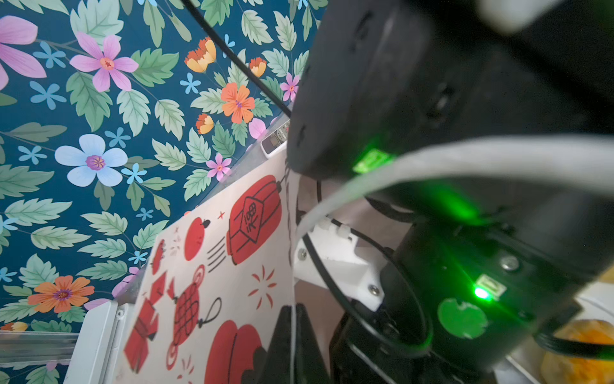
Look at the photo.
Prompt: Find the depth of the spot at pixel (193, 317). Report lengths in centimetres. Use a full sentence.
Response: The spot at pixel (193, 317) lies at roughly 15.2 cm from the camera.

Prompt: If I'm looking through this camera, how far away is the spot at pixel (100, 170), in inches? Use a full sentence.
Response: In this image, the depth of the spot at pixel (100, 170) is roughly 14.3 in.

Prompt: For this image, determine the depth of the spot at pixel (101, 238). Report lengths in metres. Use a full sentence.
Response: Seen from the camera, the spot at pixel (101, 238) lies at a depth of 0.409 m.

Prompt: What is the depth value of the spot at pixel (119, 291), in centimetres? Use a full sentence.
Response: The distance between the lens and the spot at pixel (119, 291) is 47.2 cm.

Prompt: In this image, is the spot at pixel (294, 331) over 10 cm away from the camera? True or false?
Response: False

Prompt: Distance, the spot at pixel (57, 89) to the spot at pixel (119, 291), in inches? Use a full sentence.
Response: Measured in 3D, the distance from the spot at pixel (57, 89) to the spot at pixel (119, 291) is 15.0 in.

